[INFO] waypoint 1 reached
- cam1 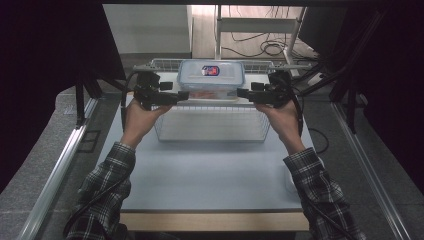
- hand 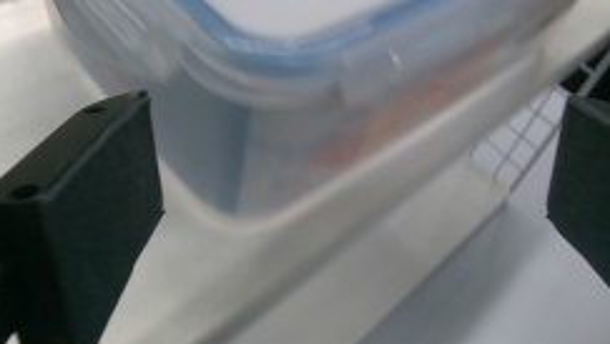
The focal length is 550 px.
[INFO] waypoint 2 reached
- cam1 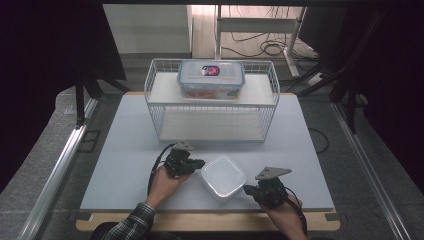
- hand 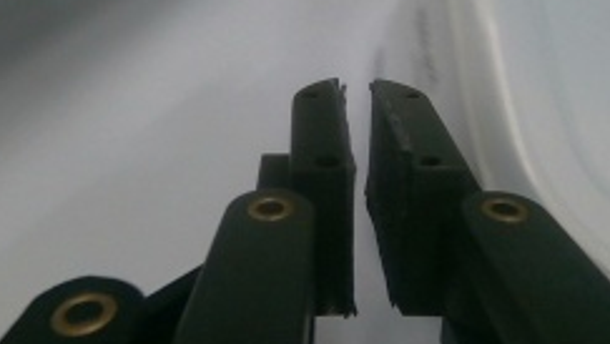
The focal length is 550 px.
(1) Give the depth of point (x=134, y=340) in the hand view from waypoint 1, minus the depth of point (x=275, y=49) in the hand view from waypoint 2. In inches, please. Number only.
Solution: -1.2
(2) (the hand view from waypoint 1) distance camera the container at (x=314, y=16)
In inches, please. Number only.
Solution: 4.3
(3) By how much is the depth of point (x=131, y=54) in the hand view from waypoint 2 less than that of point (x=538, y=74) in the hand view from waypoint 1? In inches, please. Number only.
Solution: 3.2
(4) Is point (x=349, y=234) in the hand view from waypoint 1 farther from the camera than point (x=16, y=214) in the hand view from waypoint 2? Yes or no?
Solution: yes
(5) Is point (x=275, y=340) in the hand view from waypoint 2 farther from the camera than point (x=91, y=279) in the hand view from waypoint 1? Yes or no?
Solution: no
